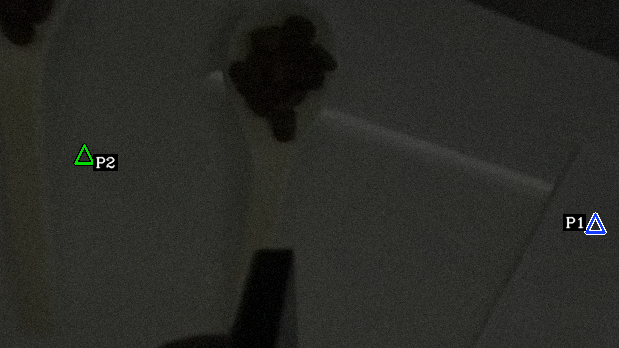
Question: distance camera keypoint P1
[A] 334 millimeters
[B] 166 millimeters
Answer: A

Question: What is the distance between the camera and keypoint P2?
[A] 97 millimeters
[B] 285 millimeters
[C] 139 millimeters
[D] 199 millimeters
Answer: B

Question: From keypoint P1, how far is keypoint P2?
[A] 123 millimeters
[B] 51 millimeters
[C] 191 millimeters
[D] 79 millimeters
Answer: C

